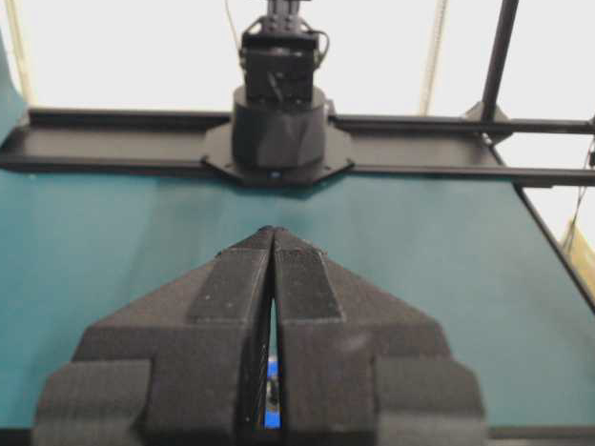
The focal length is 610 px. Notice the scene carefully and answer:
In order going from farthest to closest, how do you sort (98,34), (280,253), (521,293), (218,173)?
(98,34) → (218,173) → (521,293) → (280,253)

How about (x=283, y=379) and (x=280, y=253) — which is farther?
(x=280, y=253)

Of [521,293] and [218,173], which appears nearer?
[521,293]

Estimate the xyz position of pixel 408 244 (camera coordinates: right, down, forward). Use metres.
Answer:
(0.120, 0.023, 0.660)

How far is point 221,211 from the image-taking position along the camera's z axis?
2.347ft

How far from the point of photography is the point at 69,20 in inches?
60.52

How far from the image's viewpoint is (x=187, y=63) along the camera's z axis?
159.8cm

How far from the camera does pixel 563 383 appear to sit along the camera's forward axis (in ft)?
1.609

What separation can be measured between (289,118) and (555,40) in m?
1.073

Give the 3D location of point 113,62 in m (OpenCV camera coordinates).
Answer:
(-0.484, -0.424, 1.589)

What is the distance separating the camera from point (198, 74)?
1.615 metres

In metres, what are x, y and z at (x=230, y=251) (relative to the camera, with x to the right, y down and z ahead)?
(-0.016, 0.007, 0.144)

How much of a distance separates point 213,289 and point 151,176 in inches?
27.11

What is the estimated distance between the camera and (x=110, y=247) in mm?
647

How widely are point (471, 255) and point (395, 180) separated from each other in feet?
0.587

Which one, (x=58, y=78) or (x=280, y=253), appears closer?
(x=280, y=253)

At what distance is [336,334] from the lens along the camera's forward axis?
0.310 feet

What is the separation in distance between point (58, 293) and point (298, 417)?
54.2cm

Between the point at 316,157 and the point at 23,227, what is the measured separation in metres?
0.360

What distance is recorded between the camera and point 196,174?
2.592 feet

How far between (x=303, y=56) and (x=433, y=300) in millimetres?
305

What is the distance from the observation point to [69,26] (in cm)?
154.3

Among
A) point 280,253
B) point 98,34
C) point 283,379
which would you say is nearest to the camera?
point 283,379
